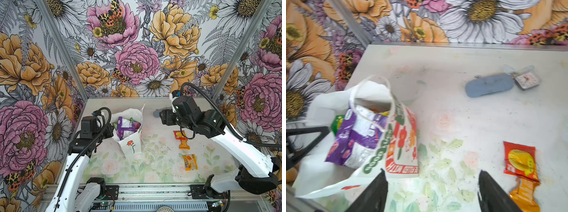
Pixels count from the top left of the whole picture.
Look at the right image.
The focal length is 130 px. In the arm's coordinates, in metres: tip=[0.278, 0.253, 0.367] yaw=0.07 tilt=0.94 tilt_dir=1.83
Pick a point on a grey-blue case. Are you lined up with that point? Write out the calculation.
Grey-blue case: at (489, 85)
Where the gripper would land if lowered straight down: (460, 173)
Error right in the image ≈ 0.125 m
Error up in the image ≈ 0.251 m
Image right, in the arm's axes = (cos(yaw), sin(yaw)) = (cos(0.07), sin(0.07)) = (0.998, 0.070)
Image up, in the arm's axes = (-sin(yaw), cos(yaw)) = (-0.070, 0.998)
Move = error right * image right + error up * image up = 0.125 * (0.998, 0.070) + 0.251 * (-0.070, 0.998) = (0.107, 0.259) m
Goal = tip + move = (0.278, 0.253) + (0.107, 0.259) = (0.385, 0.512) m
Length of the move = sqrt(0.107^2 + 0.259^2) = 0.280 m
Lined up (within 0.02 m)? 0.280 >= 0.02, so no
